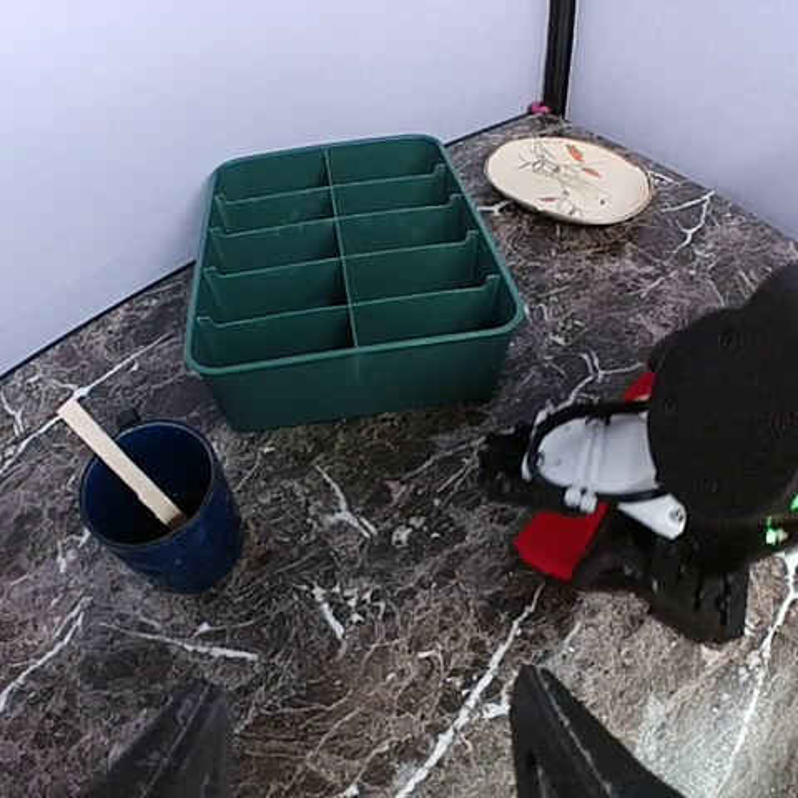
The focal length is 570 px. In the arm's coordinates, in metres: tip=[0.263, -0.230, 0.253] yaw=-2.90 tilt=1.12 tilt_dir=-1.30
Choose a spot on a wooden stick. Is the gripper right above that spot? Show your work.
Wooden stick: pixel (70, 411)
Spot straight below the gripper: (396, 771)
Offset right in the picture: about -0.188 m
Offset up in the picture: about 0.185 m
Picture right, in the arm's axes = (cos(yaw), sin(yaw)) = (cos(-2.90), sin(-2.90)) = (-0.971, -0.239)
Picture up, in the arm's axes = (-sin(yaw), cos(yaw)) = (0.239, -0.971)
Move = offset right * picture right + offset up * picture up = -0.188 * (-0.971, -0.239) + 0.185 * (0.239, -0.971) = (0.227, -0.135) m
Target = tip + move = (0.263, -0.230) + (0.227, -0.135) = (0.490, -0.365) m
Length of the move = sqrt(0.227^2 + (-0.135)^2) = 0.264 m
Lined up (within 0.02 m)? 0.264 >= 0.02, so no
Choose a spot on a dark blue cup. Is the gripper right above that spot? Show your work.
Dark blue cup: pixel (190, 557)
Spot straight below the gripper: (396, 771)
Offset right in the picture: about -0.114 m
Offset up in the picture: about 0.117 m
Picture right, in the arm's axes = (cos(yaw), sin(yaw)) = (cos(-2.90), sin(-2.90)) = (-0.971, -0.239)
Picture up, in the arm's axes = (-sin(yaw), cos(yaw)) = (0.239, -0.971)
Move = offset right * picture right + offset up * picture up = -0.114 * (-0.971, -0.239) + 0.117 * (0.239, -0.971) = (0.139, -0.086) m
Target = tip + move = (0.263, -0.230) + (0.139, -0.086) = (0.402, -0.316) m
Length of the move = sqrt(0.139^2 + (-0.086)^2) = 0.163 m
Lined up (within 0.02 m)? 0.163 >= 0.02, so no
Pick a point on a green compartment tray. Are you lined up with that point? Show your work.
Green compartment tray: pixel (315, 275)
Spot straight below the gripper: (396, 771)
Offset right in the picture: about -0.048 m
Offset up in the picture: about 0.355 m
Picture right, in the arm's axes = (cos(yaw), sin(yaw)) = (cos(-2.90), sin(-2.90)) = (-0.971, -0.239)
Picture up, in the arm's axes = (-sin(yaw), cos(yaw)) = (0.239, -0.971)
Move = offset right * picture right + offset up * picture up = -0.048 * (-0.971, -0.239) + 0.355 * (0.239, -0.971) = (0.131, -0.333) m
Target = tip + move = (0.263, -0.230) + (0.131, -0.333) = (0.394, -0.563) m
Length of the move = sqrt(0.131^2 + (-0.333)^2) = 0.358 m
Lined up (within 0.02 m)? 0.358 >= 0.02, so no
